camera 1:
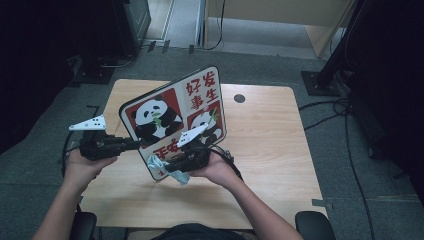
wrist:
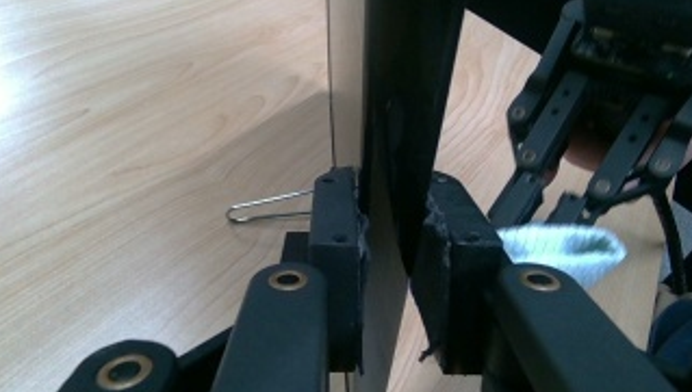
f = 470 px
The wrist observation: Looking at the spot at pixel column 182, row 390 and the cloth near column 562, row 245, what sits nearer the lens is the spot at pixel column 182, row 390.
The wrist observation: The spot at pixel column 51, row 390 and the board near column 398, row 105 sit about 22.3 centimetres from each other.
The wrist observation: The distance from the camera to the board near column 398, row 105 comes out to 7.8 centimetres.
